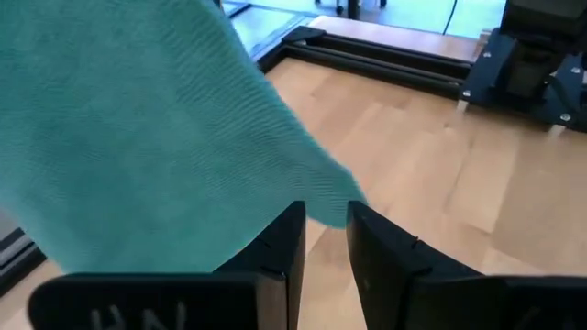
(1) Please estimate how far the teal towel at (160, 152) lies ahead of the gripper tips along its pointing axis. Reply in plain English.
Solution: Counting only the direction the gripper points, the teal towel at (160, 152) is ahead of the jaw tips by 1.3 inches.
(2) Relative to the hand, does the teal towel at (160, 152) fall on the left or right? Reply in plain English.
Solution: With the gripper as reference, the teal towel at (160, 152) sits to the left.
